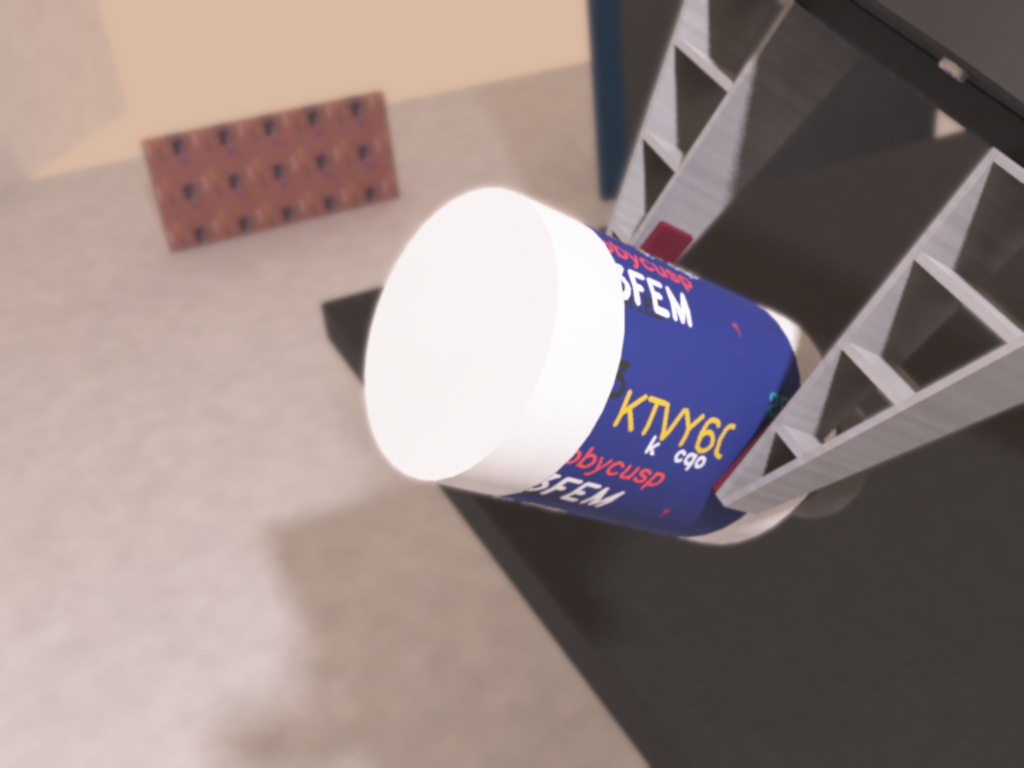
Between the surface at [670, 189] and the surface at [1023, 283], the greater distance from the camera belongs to the surface at [1023, 283].
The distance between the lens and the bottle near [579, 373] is 17 centimetres.
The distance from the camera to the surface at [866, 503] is 49 centimetres.
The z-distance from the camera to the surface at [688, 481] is 20 centimetres.
